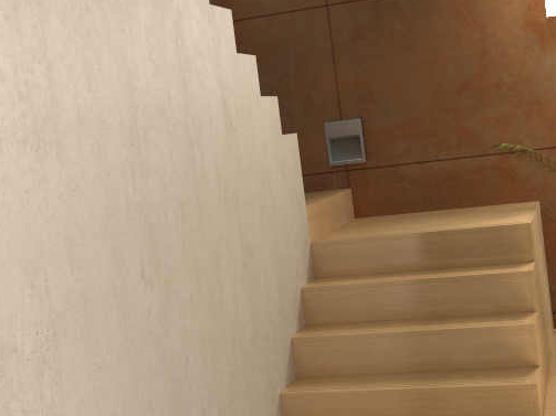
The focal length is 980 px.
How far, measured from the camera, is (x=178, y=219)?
10.8 ft

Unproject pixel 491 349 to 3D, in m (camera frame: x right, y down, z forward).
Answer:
(0.89, 0.59, 4.12)

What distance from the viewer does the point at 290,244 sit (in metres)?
4.50

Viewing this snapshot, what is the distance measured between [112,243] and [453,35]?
10.6 feet

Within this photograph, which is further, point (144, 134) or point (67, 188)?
point (144, 134)

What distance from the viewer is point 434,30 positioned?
217 inches

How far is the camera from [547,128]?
540 centimetres

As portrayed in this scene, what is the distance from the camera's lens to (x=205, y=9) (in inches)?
147

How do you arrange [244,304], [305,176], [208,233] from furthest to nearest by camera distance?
[305,176] → [244,304] → [208,233]

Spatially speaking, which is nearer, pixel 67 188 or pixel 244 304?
pixel 67 188

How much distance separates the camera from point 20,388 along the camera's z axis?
91.4 inches

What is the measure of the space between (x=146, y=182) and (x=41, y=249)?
68 centimetres

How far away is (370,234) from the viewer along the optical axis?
4.83m

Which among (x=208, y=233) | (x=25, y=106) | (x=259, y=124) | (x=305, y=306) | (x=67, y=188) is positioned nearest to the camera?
(x=25, y=106)

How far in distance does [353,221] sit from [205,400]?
241 centimetres

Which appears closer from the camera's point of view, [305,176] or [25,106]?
[25,106]

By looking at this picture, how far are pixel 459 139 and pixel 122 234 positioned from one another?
10.1ft

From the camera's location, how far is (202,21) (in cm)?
370

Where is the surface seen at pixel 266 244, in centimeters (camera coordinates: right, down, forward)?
(-5, 15, 418)

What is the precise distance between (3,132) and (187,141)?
115cm

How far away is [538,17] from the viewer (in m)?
5.35

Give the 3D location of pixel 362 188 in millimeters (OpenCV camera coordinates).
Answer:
(491, -117, 5740)

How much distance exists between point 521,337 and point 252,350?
1121 mm
